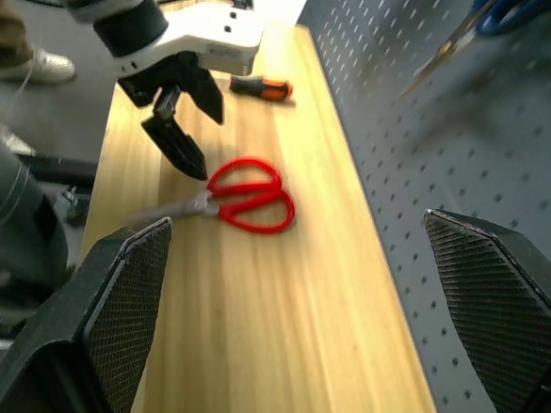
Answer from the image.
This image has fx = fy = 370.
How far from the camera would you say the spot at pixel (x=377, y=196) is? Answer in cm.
43.2 cm
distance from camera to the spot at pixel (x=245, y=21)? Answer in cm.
27.4 cm
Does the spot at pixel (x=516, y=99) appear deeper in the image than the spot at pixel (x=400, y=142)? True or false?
False
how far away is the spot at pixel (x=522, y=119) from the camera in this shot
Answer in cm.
27.6 cm
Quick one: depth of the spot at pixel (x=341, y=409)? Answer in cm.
28.5 cm
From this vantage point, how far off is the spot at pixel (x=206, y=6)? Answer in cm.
27.5 cm
